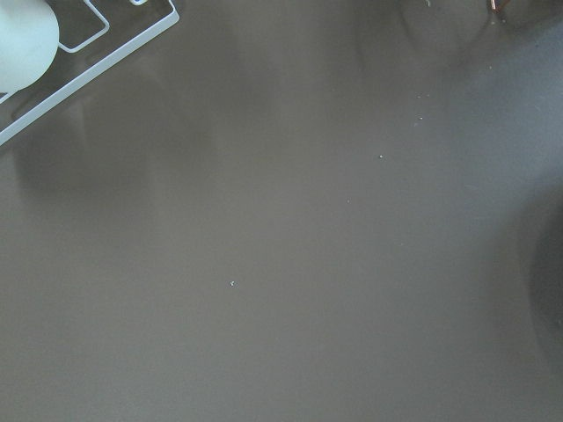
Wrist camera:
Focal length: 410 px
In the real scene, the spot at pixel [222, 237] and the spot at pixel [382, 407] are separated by 0.20 meters, point to point.
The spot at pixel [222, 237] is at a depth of 0.36 meters.
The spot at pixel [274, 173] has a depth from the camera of 0.36 meters.
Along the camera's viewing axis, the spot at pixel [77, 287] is 0.36 meters out.
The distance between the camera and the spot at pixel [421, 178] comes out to 0.36 meters.
